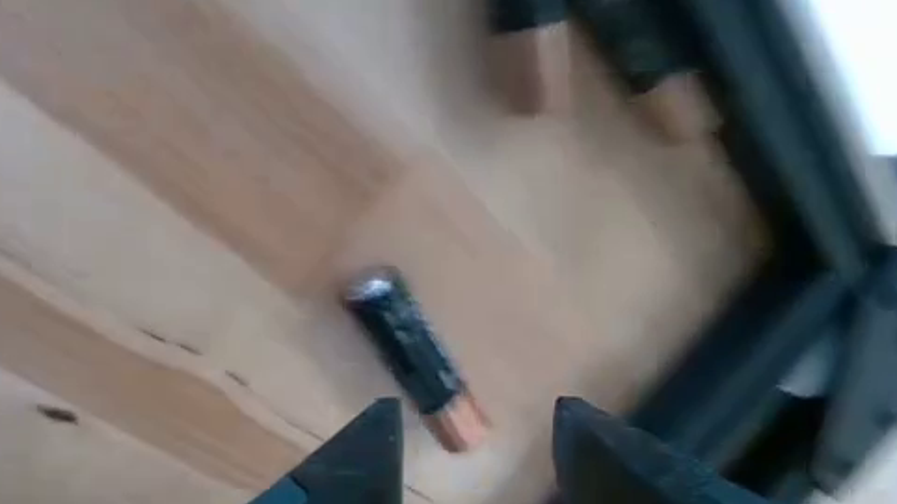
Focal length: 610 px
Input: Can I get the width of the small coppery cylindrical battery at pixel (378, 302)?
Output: 1.3 centimetres
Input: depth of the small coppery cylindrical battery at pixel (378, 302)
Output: 12.9 centimetres
